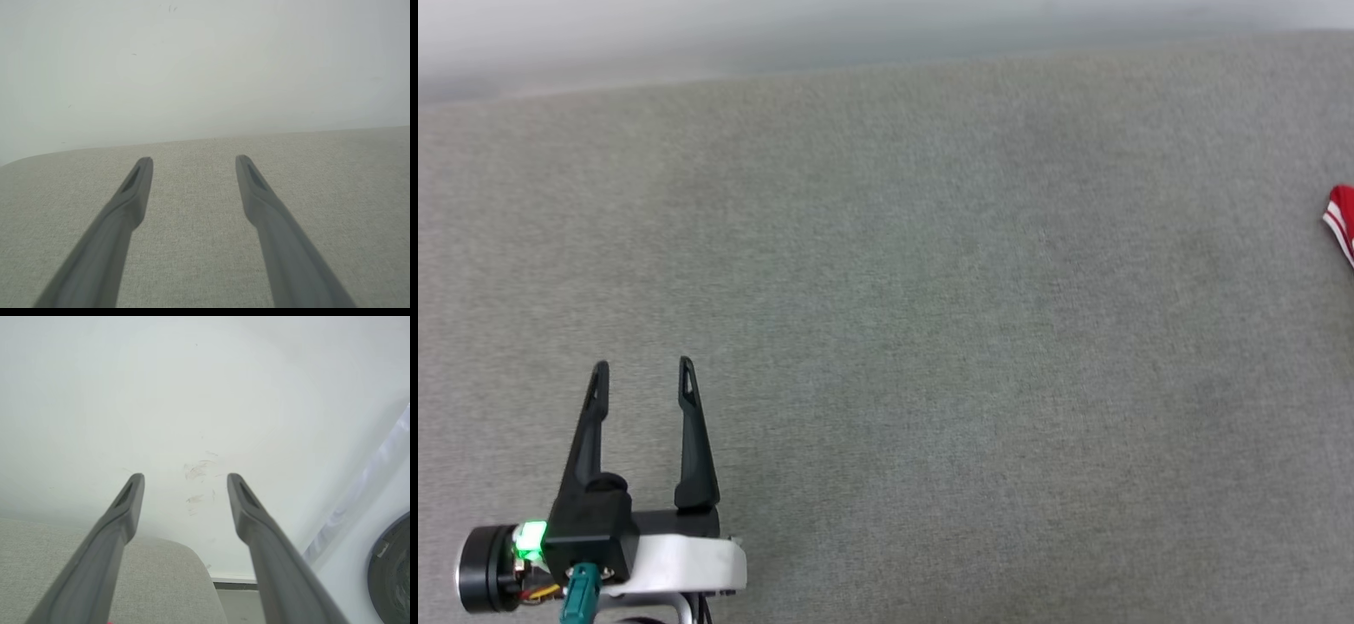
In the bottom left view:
Input: If you measured straight from the wall near (81, 402) to the surface at (144, 561) with a ruler, what would you get? Answer in centimetres. Format: JSON
Output: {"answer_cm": 35.6}
Input: camera to the surface at (401, 610) longer than camera to the wall near (81, 402)? Format: JSON
Output: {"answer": true}
Input: What is the distance between the camera and the surface at (310, 342)? Answer in centimetres. Format: JSON
Output: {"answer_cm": 49.0}
Input: does the surface at (51, 466) sit closer to the lens than the surface at (144, 561) does
Format: JSON
Output: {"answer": false}
Input: How much distance separates the camera from the surface at (298, 512)? Answer in centimetres. Format: JSON
Output: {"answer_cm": 71.6}
Input: dist the surface at (117, 466) to the surface at (310, 342)? Answer in centimetres. Format: JSON
Output: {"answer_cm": 53.9}
